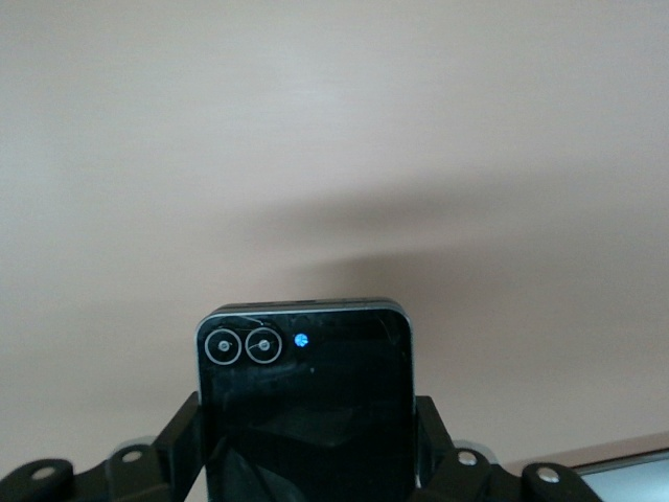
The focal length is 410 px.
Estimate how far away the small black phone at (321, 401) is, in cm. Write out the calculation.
Actual size ≈ 7.1 cm
Endpoints: (202, 407), (414, 398)
Apparent size = sqrt((414 - 202)^2 + (407 - 398)^2) = 212 px
Depth = focal length * actual size / apparent size = 410 * 7.1 / 212 = 13.7 cm
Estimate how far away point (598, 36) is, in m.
0.26
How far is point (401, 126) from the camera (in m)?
0.28
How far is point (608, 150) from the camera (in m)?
0.28
